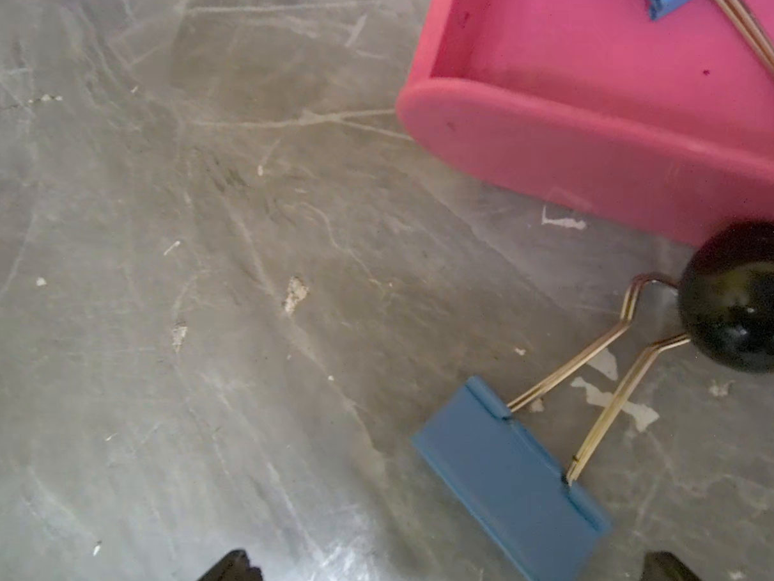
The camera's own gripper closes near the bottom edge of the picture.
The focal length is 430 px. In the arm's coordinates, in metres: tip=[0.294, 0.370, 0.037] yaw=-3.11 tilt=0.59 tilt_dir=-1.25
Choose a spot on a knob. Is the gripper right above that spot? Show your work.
Knob: pixel (765, 295)
Spot straight below the gripper: (464, 525)
Gap right in the picture: about 0.065 m
Gap up in the picture: about 0.057 m
Picture right, in the arm's axes = (cos(yaw), sin(yaw)) = (cos(-3.11), sin(-3.11)) = (-1.000, -0.032)
Picture up, in the arm's axes = (-sin(yaw), cos(yaw)) = (0.032, -1.000)
Move = gap right * picture right + gap up * picture up = 0.065 * (-1.000, -0.032) + 0.057 * (0.032, -1.000) = (-0.063, -0.059) m
Goal = tip + move = (0.294, 0.370) + (-0.063, -0.059) = (0.231, 0.311) m
Distance to move = sqrt((-0.063)^2 + (-0.059)^2) = 0.086 m
Lined up (within 0.02 m)? 0.086 >= 0.02, so no
